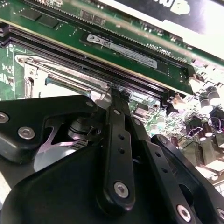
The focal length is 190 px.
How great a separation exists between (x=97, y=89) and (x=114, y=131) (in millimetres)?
76

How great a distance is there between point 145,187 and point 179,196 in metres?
0.014

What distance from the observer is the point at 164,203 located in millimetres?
67

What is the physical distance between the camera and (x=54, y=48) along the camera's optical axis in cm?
14.2

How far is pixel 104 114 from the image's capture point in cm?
12.2

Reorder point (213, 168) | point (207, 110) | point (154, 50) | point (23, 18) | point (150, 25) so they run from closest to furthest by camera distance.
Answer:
point (150, 25) < point (23, 18) < point (154, 50) < point (207, 110) < point (213, 168)

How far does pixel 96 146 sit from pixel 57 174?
0.088 feet

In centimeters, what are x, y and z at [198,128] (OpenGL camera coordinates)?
(7.7, -1.5, -17.0)

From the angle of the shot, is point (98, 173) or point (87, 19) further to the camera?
point (87, 19)

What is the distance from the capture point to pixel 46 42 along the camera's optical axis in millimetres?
134

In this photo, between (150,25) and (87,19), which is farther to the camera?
(87,19)

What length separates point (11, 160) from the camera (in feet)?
0.222

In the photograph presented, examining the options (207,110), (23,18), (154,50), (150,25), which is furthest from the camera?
(207,110)

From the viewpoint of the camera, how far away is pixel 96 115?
116 mm

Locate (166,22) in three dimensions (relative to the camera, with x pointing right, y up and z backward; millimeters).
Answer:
(15, 25, -53)

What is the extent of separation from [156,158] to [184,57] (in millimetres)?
80

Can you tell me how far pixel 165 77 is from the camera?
11.7 centimetres

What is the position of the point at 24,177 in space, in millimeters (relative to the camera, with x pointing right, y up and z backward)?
(-32, -24, -66)

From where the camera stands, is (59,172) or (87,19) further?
(87,19)

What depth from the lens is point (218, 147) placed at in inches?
6.93

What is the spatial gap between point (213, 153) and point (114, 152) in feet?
0.439

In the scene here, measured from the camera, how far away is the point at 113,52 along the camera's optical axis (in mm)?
114

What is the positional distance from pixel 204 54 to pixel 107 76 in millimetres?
97
